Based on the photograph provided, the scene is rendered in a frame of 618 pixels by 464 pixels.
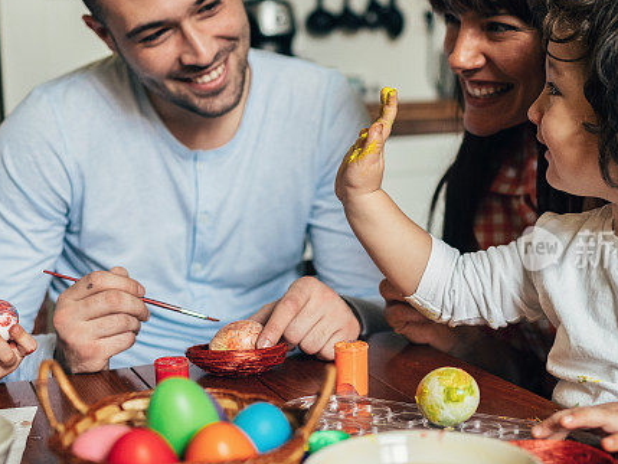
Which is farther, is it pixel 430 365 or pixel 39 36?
pixel 39 36

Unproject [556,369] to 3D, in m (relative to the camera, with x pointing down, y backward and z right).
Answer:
(0.19, -1.33, 0.34)

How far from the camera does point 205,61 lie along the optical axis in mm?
1771

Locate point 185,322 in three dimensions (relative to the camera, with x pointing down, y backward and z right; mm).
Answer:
(184, -1949, -253)

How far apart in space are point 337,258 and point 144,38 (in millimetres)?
620

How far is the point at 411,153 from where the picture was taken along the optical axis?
11.9 ft

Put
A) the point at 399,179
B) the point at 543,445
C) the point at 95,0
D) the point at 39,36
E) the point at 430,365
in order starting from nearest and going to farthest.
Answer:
the point at 543,445, the point at 430,365, the point at 95,0, the point at 39,36, the point at 399,179

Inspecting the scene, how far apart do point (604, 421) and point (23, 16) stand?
2456 mm

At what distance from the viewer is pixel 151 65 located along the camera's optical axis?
181 centimetres

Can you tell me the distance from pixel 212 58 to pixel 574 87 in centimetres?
73

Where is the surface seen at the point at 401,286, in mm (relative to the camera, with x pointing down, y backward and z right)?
(80, -1436, 136)

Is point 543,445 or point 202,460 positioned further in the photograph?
point 543,445

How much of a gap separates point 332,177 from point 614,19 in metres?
0.91

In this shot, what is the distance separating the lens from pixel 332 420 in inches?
43.2

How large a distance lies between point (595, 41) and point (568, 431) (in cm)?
52

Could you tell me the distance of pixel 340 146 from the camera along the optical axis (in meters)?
2.08

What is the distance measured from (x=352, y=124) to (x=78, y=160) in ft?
1.95

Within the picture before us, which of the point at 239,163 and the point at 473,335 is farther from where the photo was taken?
the point at 239,163

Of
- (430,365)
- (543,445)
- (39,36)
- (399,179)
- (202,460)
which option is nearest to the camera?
(202,460)

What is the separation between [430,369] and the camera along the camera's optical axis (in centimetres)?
137

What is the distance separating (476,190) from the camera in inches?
72.6

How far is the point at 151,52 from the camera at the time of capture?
1794 mm

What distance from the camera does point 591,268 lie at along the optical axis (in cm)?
131
